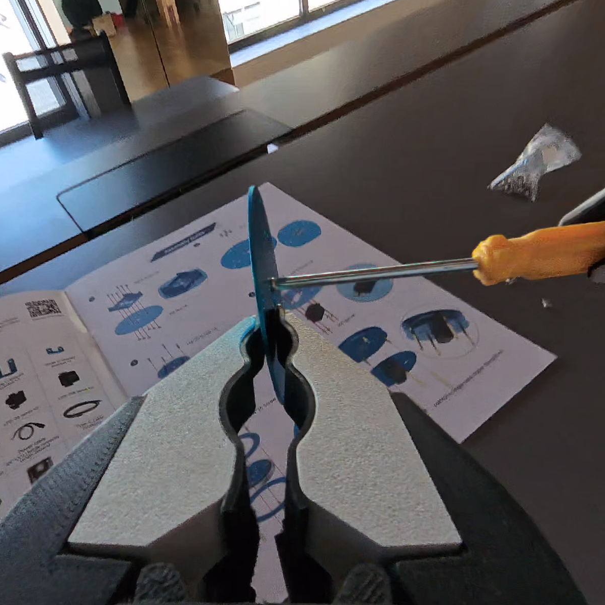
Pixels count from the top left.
Q: The dark table at x=576, y=499 closer than 100 mm to the lens?
A: no
Q: Tell me the distance from the viewpoint to the thin blue disc at x=261, y=257. [mm] A rough figure will do.
A: 126 mm
Q: Is the spot at pixel x=262, y=21 more than 2000 mm from where the picture was taken?
A: yes
Q: Depth to the spot at pixel x=544, y=16, please. [mm] A rough figure will do.
A: 649 mm
Q: Relative to the camera, is the spot at pixel x=371, y=185 nearer than the spot at pixel x=585, y=276?
A: no
Q: Calculate the distance from the thin blue disc at x=261, y=257 to the dark table at x=576, y=499. [mm] A rough figure will do.
A: 185 mm
